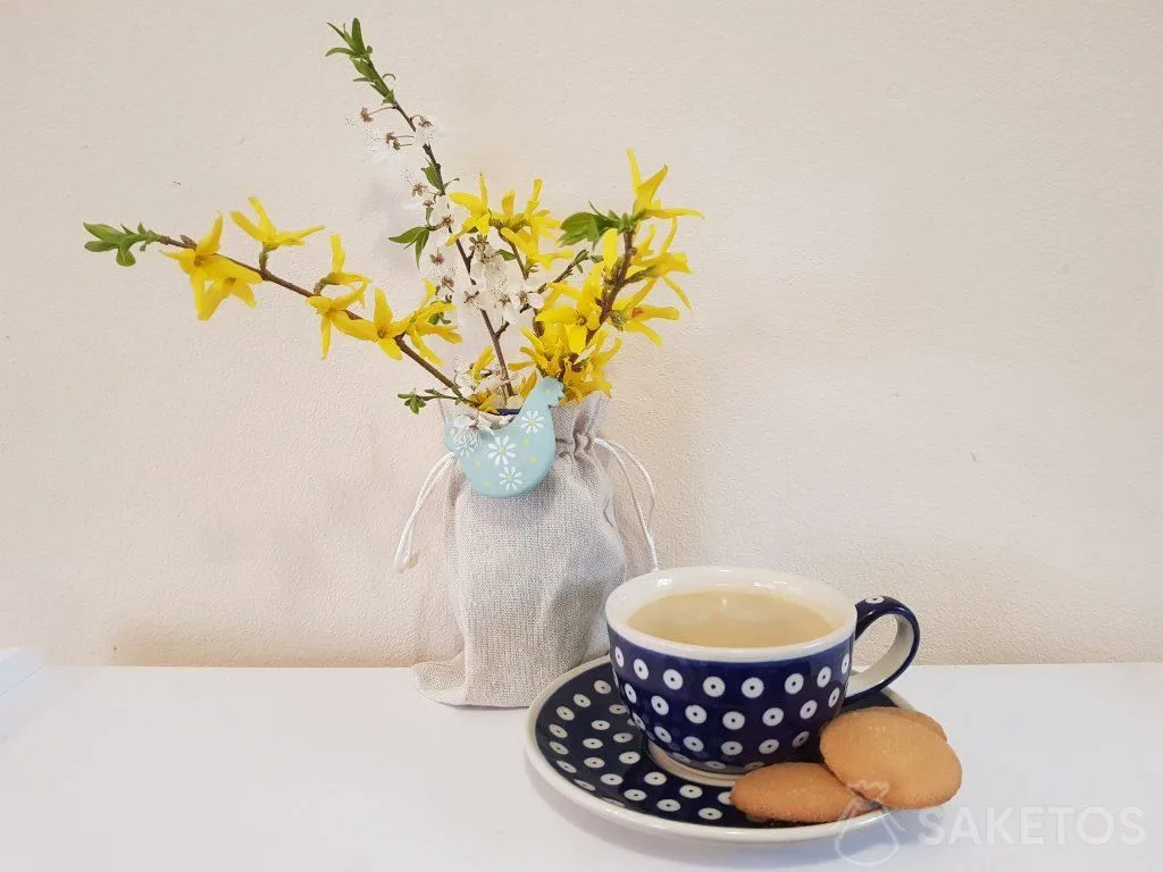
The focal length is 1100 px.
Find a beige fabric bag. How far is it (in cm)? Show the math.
Pixel: (529, 570)
Edge pixels: (471, 705), (601, 397)
Apparent size = √((601 − 471)² + (705 − 397)²) = 334 px
Real size ≈ 15.0 cm
Distance = focal length × real size / apparent size = 1100 × 15.0 / 334 = 49.4 cm
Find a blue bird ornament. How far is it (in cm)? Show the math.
Pixel: (509, 445)
Edge pixels: (466, 477), (562, 392)
Apparent size = √((562 − 466)² + (477 − 392)²) = 128 px
Real size ≈ 5.5 cm
Distance = focal length × real size / apparent size = 1100 × 5.5 / 128 = 47.3 cm
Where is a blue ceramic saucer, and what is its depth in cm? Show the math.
Pixel: (634, 776)
Edge pixels: (529, 727), (861, 828)
Apparent size = √((861 − 529)² + (828 − 727)²) = 347 px
Real size ≈ 13.7 cm
Distance = focal length × real size / apparent size = 1100 × 13.7 / 347 = 43.4 cm
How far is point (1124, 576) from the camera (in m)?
0.56
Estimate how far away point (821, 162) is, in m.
0.54
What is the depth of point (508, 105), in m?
0.54
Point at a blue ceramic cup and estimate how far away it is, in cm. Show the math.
Pixel: (745, 680)
Edge pixels: (618, 682), (915, 652)
Apparent size = √((915 − 618)² + (682 − 652)²) = 299 px
Real size ≈ 11.4 cm
Distance = focal length × real size / apparent size = 1100 × 11.4 / 299 = 41.9 cm
